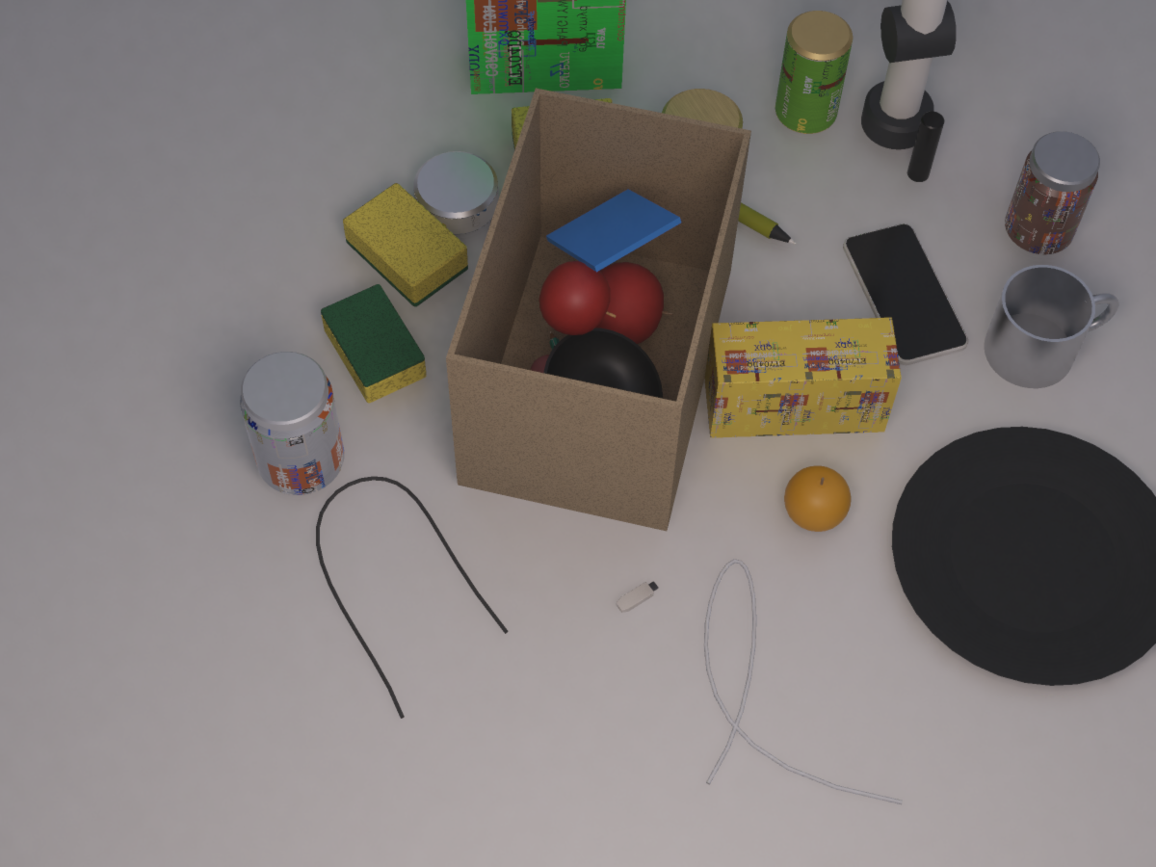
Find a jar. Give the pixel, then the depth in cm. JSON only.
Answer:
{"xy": [292, 423], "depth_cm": 160.0}

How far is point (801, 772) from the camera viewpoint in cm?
157.8

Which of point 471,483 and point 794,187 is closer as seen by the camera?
point 471,483

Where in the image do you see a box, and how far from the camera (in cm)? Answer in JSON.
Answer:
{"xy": [801, 377], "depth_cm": 166.6}

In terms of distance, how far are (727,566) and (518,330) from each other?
321 millimetres

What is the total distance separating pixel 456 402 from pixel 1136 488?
640mm

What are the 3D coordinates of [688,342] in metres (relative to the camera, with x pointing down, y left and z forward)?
(-0.089, -0.108, 1.797)

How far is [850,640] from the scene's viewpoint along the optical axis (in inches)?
64.73

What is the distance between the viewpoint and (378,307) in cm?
177.4

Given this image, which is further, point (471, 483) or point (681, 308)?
point (681, 308)

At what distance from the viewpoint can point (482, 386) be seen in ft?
5.097

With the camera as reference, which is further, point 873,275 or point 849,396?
point 873,275

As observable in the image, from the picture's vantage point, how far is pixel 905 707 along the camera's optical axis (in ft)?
5.291

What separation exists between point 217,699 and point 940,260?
830 millimetres

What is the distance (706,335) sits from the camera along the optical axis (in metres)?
1.648

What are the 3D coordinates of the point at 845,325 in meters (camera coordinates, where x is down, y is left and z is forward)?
(-0.100, -0.246, 1.695)

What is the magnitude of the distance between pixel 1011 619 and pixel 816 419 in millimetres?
255

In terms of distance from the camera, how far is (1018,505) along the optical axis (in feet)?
5.612

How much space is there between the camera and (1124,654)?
162.5 cm
